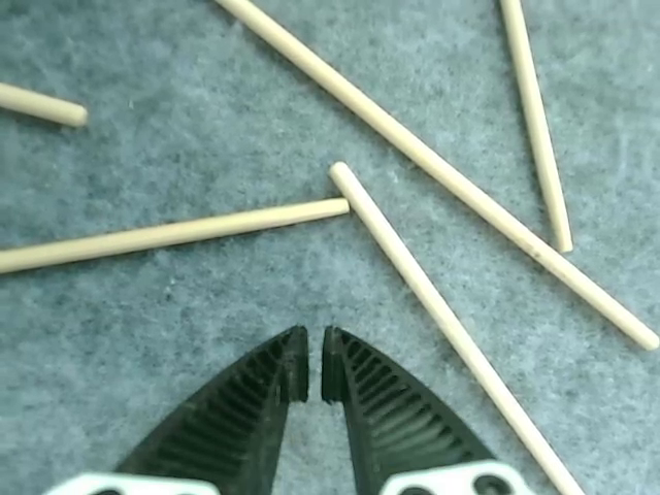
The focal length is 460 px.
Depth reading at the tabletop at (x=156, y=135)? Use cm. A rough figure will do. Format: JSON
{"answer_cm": 13}
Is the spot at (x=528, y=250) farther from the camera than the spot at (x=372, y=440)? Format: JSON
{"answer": true}
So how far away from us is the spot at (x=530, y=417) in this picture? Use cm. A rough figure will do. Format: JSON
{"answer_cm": 14}
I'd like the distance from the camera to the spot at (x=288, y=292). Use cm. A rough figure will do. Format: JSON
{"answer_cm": 13}
